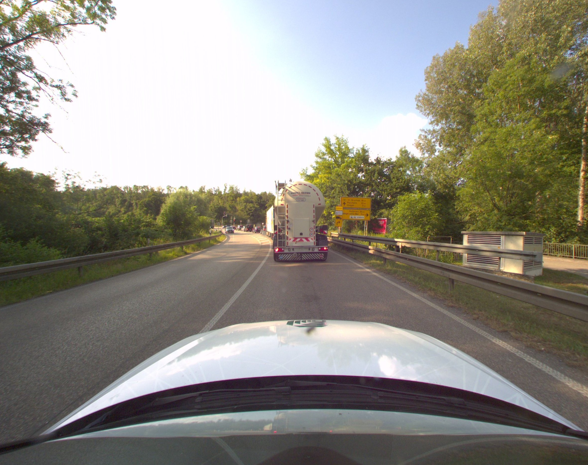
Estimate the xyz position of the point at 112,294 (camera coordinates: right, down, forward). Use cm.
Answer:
(-431, 145, 594)

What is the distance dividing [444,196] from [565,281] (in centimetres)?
2590

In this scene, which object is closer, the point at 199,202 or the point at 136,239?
the point at 136,239

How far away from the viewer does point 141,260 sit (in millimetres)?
11025

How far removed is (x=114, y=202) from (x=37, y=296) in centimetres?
1694

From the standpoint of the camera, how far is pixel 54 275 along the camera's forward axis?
287 inches

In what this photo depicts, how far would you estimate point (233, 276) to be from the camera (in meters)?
7.80

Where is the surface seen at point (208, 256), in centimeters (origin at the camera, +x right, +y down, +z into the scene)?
(-472, 131, 1363)

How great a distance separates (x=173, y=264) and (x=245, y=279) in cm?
558

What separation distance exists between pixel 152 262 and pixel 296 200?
7.09 metres

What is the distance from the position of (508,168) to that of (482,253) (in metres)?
5.44

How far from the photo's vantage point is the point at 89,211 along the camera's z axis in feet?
67.5

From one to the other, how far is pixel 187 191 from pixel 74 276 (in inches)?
1884

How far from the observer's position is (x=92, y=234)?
1977 centimetres

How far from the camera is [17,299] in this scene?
5635 mm

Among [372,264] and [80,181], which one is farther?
[80,181]

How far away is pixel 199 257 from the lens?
13580 mm

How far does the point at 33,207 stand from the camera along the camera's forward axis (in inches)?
570

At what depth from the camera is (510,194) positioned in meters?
11.4

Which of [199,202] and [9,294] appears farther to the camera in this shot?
[199,202]

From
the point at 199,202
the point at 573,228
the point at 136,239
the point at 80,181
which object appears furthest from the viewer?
the point at 199,202

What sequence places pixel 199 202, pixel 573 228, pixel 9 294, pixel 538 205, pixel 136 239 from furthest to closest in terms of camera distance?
pixel 199 202 > pixel 573 228 > pixel 136 239 > pixel 538 205 > pixel 9 294

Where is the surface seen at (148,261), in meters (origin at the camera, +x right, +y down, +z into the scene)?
(-6.53, 1.28, 11.17)
